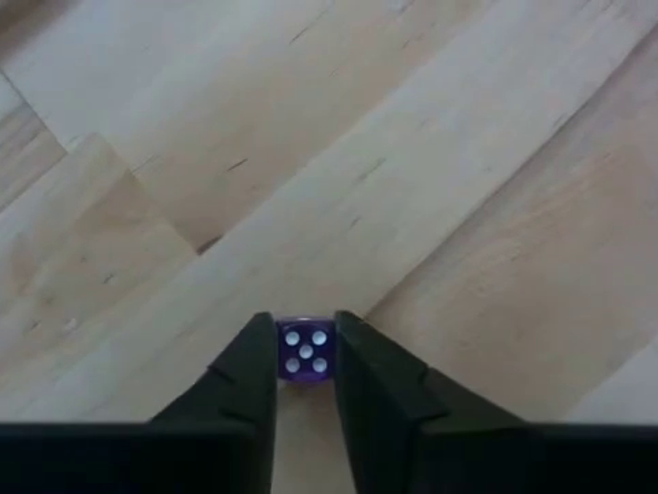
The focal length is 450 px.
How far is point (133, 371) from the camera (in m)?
0.109
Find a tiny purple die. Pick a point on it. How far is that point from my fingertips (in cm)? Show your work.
Where the fingertips would meet: pixel (306, 329), depth ≈ 11.0 cm
Tiny purple die: pixel (306, 334), depth ≈ 9.6 cm
Forward = object depth - fingertip depth = 9.6 - 11.0 = -1.4 cm
Right of the fingertips ≈ -0.1 cm
Down from the fingertips ≈ -0.1 cm
Total distance = sqrt(forward^2 + right^2 + down^2) = sqrt((-1.4)^2 + (-0.1)^2 + (-0.1)^2) = 1.4 cm
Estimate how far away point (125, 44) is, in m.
0.112
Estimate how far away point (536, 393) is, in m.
0.103
